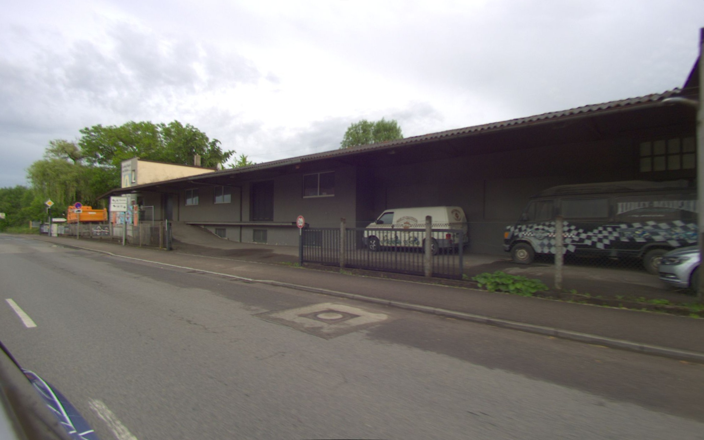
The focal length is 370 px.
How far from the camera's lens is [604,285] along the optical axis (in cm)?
799

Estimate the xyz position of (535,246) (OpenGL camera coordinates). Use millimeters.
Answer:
(5831, -838, -11266)

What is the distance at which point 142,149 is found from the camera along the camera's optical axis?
4606 centimetres

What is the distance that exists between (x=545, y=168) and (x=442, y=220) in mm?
4145

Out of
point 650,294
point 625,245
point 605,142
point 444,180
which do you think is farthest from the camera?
point 444,180

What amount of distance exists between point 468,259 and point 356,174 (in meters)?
7.00

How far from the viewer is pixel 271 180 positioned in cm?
2244

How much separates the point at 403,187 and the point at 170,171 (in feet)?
108

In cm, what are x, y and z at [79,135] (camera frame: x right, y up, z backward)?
(-3594, 1089, -4930)

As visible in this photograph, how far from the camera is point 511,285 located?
7971 millimetres

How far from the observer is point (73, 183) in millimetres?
46394

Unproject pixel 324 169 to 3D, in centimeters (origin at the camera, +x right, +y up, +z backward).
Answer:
(-116, 253, -1927)

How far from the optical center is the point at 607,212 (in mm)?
10091

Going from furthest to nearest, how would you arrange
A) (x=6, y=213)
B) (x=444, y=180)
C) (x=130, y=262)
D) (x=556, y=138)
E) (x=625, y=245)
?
(x=6, y=213) > (x=130, y=262) > (x=444, y=180) > (x=556, y=138) > (x=625, y=245)

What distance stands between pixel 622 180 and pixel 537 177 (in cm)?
368

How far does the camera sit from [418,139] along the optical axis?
1127 cm

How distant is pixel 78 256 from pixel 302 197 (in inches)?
523

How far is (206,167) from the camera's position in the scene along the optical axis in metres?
47.2

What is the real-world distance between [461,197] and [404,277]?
715cm

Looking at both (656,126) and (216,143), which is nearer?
(656,126)

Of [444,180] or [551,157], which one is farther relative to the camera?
[444,180]

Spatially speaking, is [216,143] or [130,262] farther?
[216,143]

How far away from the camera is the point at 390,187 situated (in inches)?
714
